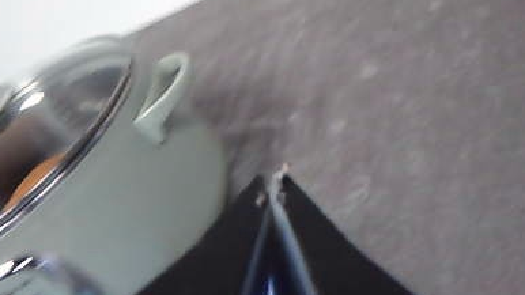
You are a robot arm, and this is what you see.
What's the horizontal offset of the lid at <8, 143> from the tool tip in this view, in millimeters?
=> Left 219 millimeters.
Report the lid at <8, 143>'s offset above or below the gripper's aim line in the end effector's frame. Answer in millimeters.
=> Down 169 millimeters.
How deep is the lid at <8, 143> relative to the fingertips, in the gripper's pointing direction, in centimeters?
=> 34.3 centimeters.
